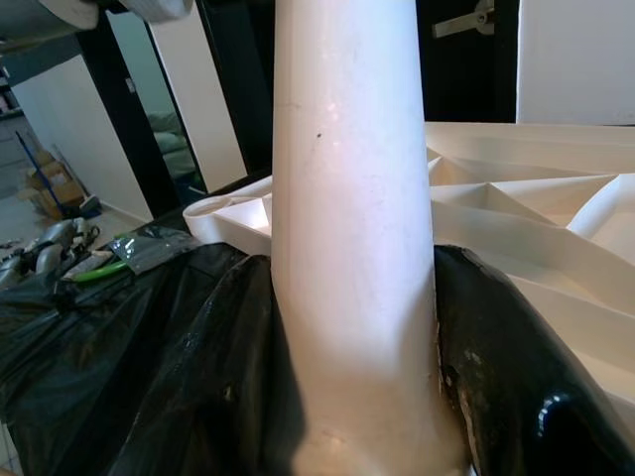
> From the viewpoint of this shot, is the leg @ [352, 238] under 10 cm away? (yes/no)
Yes
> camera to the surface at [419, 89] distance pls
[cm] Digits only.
8.3
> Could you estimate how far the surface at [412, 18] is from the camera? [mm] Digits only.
80
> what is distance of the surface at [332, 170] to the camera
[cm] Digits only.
7.3
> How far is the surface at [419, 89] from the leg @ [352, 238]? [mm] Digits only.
36
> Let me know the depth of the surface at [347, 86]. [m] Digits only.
0.074
